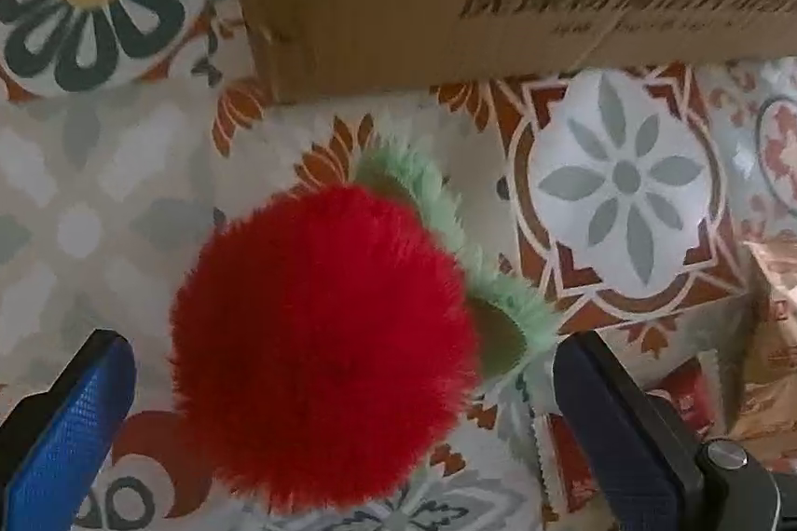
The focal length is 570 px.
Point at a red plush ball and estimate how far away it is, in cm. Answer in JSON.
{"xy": [322, 319], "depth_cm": 10.1}
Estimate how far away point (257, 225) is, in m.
0.12
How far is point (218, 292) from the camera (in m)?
0.11
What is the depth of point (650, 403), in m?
0.08
